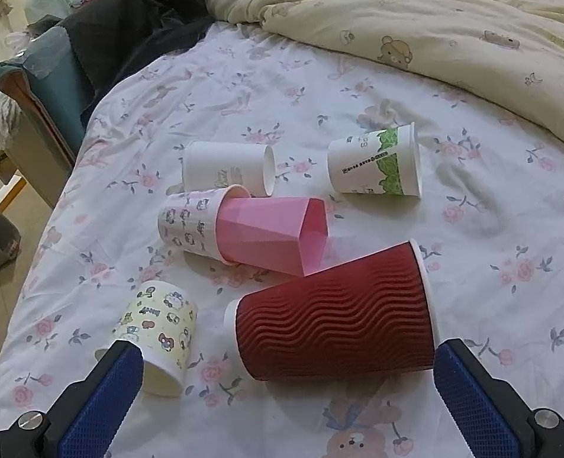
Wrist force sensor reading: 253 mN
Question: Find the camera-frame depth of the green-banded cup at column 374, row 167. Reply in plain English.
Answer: That's 0.314 m.

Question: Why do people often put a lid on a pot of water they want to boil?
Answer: A lid traps heat, so the water boils faster.

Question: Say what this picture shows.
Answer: Several paper cups in different colours and prints lie on a floral bedsheet in front of a robot gripper.

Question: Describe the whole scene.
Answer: A gripper reaches in from the bottom of the view over a white sheet printed with pink flowers. Lying on their sides are a dark red ridged cup, a pink cup tucked into a printed one, a plain white cup, a green-and-white cup and a pale yellow cartoon cup. A cream cover with bear prints is bunched at the top right, and dark fabric lies at the top left.

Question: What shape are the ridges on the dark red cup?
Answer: The ridges are wavy lines.

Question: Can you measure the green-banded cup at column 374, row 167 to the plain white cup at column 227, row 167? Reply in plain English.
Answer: That's roughly 0.140 m.

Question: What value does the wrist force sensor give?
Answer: 253 mN

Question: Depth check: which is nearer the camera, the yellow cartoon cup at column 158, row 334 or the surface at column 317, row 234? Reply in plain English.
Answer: Going with the yellow cartoon cup at column 158, row 334.

